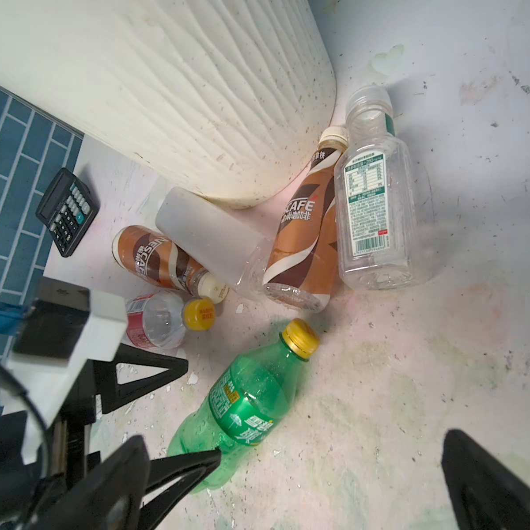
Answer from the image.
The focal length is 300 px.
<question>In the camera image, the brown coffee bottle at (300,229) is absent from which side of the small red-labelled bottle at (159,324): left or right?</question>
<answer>left</answer>
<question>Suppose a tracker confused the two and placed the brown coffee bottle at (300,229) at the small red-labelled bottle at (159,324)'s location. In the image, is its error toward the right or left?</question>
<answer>left</answer>
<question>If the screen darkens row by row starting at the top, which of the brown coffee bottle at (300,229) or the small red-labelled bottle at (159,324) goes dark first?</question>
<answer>the brown coffee bottle</answer>
